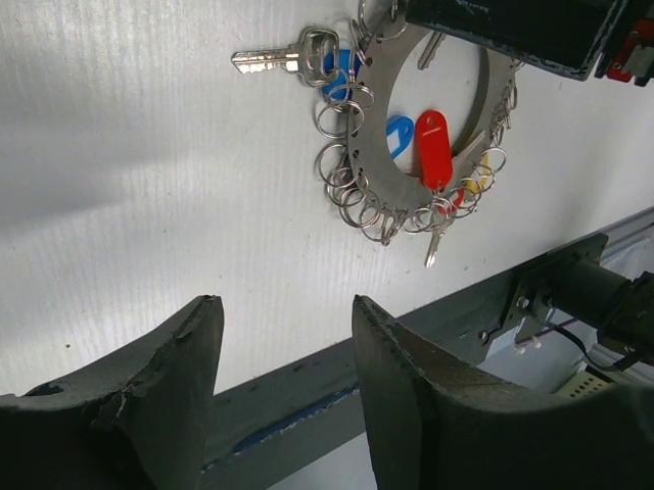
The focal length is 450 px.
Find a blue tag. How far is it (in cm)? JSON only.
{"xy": [400, 125], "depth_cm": 25.6}
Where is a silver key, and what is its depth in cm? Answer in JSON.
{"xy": [297, 58], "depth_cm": 20.2}
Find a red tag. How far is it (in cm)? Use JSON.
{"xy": [432, 135], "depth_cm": 27.2}
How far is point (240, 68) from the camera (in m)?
0.189
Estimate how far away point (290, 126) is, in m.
0.217
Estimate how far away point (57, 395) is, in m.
0.064
